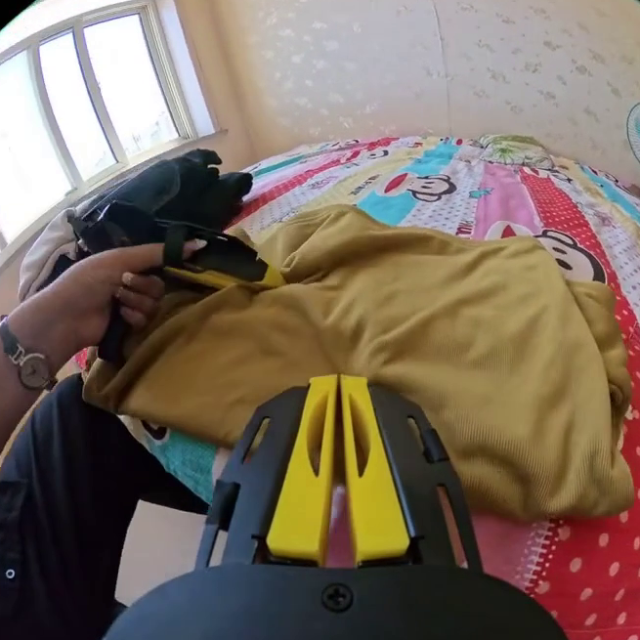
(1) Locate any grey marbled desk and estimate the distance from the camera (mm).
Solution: Grey marbled desk not visible.
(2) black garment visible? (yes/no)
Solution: Yes.
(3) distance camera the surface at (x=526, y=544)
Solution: 78 mm.
